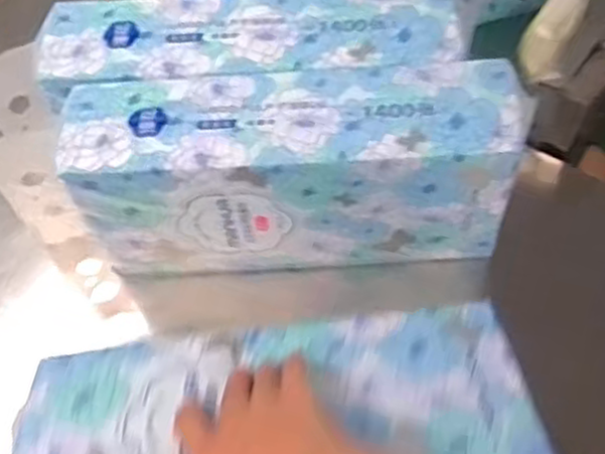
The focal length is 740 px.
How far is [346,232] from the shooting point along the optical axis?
603 millimetres

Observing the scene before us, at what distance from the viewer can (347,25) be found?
0.586 metres

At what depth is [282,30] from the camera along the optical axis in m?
0.589

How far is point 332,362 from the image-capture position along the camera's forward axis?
0.507 meters

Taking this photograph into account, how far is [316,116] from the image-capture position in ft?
1.780

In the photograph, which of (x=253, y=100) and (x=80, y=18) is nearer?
(x=253, y=100)

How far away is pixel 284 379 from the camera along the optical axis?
0.453 m

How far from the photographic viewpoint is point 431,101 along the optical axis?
1.783ft

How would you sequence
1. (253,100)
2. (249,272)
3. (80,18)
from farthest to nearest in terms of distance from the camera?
(249,272)
(80,18)
(253,100)

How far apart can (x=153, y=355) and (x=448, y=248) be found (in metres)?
0.263

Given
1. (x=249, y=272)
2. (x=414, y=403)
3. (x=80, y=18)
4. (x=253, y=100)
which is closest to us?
(x=414, y=403)

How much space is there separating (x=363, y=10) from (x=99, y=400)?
0.359 m

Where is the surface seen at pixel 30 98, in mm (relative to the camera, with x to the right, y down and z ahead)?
(-239, -113, 649)

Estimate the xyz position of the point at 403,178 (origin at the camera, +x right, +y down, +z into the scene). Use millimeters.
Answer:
(74, -36, 542)

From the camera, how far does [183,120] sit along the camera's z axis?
21.64 inches

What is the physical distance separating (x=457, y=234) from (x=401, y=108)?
12.7 centimetres

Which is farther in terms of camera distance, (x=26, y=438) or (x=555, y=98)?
(x=555, y=98)

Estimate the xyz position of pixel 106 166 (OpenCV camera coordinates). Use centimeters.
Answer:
(-14.2, -4.4, 53.5)

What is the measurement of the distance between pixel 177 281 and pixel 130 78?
0.197 meters

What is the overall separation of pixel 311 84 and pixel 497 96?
138 mm

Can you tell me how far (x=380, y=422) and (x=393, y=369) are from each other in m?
0.043

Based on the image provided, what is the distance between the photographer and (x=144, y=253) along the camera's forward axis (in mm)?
630

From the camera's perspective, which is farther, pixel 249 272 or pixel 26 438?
pixel 249 272
